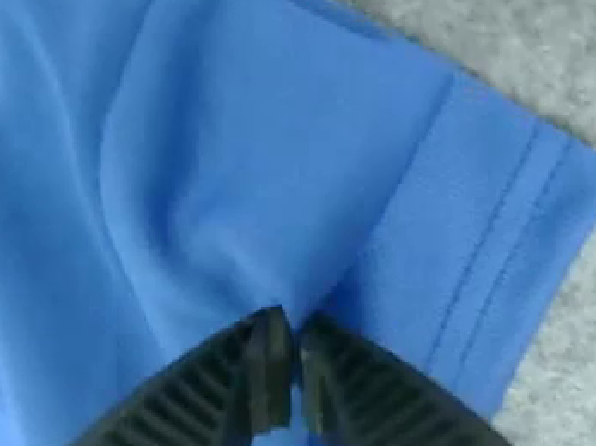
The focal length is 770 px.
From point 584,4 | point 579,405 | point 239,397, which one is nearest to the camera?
point 239,397

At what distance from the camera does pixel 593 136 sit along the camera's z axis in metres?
0.141

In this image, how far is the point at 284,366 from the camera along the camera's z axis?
12.3cm

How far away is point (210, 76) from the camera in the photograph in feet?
0.434

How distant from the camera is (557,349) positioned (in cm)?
15.8

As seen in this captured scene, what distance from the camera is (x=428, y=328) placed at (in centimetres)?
14.2

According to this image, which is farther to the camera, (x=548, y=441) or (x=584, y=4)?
(x=548, y=441)

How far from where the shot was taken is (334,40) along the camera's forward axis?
0.130m

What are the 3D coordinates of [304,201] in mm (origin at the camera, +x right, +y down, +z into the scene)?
(1, -4, 134)

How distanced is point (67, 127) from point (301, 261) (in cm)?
4.6

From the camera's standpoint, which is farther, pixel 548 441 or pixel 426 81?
pixel 548 441

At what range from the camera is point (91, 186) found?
0.459 feet

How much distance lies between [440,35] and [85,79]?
0.062m

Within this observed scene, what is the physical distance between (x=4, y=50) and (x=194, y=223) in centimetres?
4.3

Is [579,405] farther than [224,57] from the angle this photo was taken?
Yes

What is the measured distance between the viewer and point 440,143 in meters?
0.133

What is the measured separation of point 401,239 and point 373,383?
33 millimetres

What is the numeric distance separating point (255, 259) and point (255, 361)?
2.2 centimetres

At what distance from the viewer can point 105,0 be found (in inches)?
5.05

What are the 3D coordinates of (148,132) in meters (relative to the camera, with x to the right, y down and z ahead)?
(-0.026, -0.015, 0.134)

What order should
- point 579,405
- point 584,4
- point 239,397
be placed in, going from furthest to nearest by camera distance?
1. point 579,405
2. point 584,4
3. point 239,397

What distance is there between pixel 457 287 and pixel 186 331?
0.164 feet

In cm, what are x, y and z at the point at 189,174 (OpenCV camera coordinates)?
(-1.9, -0.9, 13.7)
